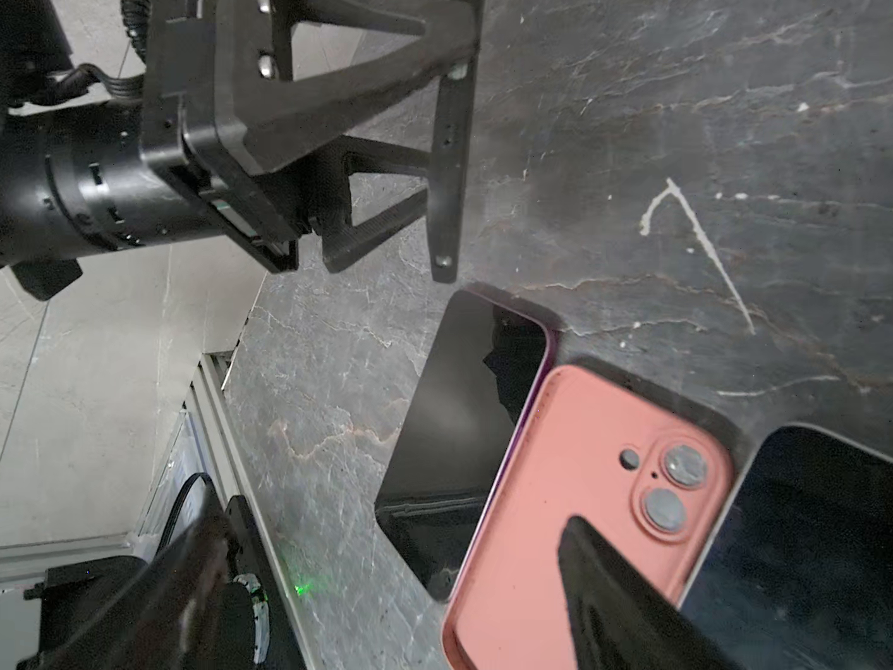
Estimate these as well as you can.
**What lateral offset separates the pink case at column 553, row 504 from the gripper's fingertips?
(A) 7.4 cm left
(B) 7.4 cm right**
(B) 7.4 cm right

**Is the black phone at column 461, row 412 less than 30 cm from the gripper's fingertips?
(A) No
(B) Yes**
(B) Yes

**From the camera, how far is the pink case at column 553, row 504?
(A) 19.0 cm
(B) 4.7 cm
(C) 9.5 cm**
(A) 19.0 cm

